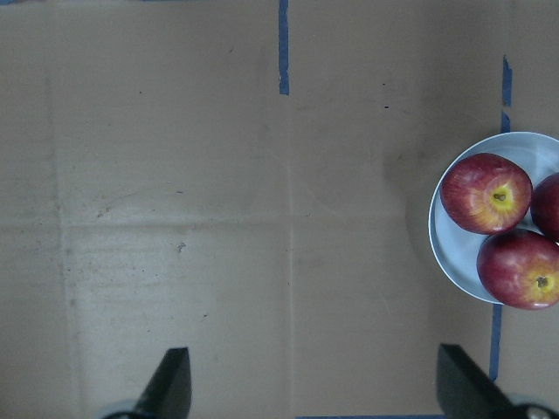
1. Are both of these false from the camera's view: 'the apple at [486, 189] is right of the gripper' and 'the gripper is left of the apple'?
no
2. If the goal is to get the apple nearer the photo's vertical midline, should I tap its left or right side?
right
